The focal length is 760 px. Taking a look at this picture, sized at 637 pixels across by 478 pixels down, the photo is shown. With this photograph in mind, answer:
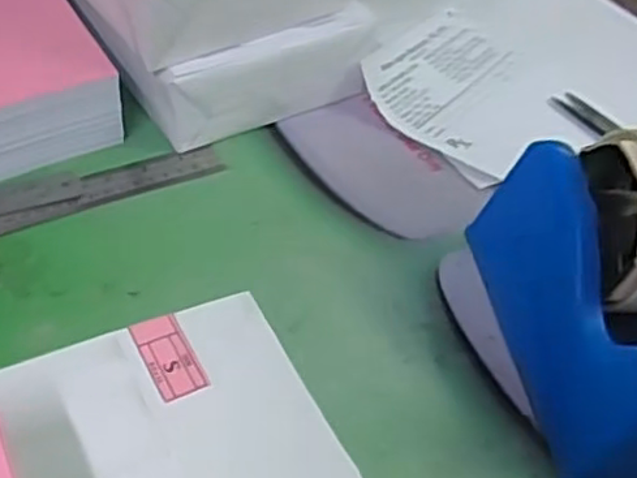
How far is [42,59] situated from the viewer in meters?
0.45

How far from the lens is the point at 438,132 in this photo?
530mm

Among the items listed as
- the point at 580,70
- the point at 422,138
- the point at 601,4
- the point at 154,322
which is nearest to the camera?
the point at 154,322

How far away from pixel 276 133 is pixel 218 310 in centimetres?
15.7

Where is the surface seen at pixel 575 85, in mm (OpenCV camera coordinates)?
(162, -99, 579)

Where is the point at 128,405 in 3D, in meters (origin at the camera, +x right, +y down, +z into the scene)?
(-0.091, 0.080, 0.350)

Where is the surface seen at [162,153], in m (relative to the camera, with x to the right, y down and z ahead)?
(-0.100, -0.055, 0.479)

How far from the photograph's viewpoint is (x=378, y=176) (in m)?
0.49

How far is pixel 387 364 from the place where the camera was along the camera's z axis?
0.40m

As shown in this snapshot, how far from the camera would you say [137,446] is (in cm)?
33.8

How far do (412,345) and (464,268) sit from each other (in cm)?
6.4

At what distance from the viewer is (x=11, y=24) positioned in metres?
0.47

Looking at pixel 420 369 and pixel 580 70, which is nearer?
pixel 420 369

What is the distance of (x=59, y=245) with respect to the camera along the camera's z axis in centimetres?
41.3

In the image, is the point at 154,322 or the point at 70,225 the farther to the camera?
the point at 70,225

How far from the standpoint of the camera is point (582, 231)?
0.38 meters

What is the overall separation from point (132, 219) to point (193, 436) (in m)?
0.14

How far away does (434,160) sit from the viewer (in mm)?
511

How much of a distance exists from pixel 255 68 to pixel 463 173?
0.14 meters

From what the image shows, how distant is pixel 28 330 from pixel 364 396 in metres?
0.17

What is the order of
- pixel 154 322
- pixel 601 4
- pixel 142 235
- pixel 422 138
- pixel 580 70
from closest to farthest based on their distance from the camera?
pixel 154 322
pixel 142 235
pixel 422 138
pixel 580 70
pixel 601 4

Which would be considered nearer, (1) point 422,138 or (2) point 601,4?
(1) point 422,138

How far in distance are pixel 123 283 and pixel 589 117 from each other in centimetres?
32.5
